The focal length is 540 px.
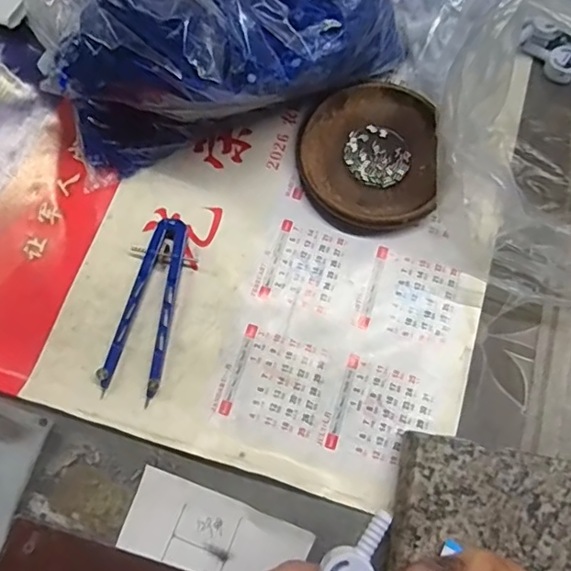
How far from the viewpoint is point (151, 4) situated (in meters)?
0.33

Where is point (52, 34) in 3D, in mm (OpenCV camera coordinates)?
(-160, -172, 371)

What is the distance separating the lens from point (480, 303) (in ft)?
1.21

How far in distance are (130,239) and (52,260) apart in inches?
2.21

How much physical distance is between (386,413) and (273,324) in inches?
3.72

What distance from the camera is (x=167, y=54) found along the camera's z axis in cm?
33.1

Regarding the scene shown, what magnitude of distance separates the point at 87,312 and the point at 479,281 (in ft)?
0.89

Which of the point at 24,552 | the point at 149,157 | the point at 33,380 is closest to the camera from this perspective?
the point at 24,552

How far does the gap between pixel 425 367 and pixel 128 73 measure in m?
0.27

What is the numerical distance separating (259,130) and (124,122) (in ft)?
0.33

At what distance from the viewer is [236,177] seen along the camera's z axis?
0.41 metres

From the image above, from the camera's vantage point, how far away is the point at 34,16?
37.2 cm

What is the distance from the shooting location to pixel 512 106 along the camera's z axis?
0.42 meters

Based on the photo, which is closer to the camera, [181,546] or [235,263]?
[181,546]

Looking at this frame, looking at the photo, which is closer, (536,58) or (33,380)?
(33,380)

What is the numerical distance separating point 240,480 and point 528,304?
0.744 ft

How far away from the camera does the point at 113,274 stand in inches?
14.99

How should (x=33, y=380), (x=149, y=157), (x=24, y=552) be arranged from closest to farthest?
1. (x=24, y=552)
2. (x=33, y=380)
3. (x=149, y=157)

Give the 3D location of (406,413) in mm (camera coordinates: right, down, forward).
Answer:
(78, 82, 348)

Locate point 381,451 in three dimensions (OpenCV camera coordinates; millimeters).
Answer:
(60, 104, 340)

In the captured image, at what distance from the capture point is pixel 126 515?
0.33 m

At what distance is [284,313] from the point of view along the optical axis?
369 mm

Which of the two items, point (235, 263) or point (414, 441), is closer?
point (414, 441)
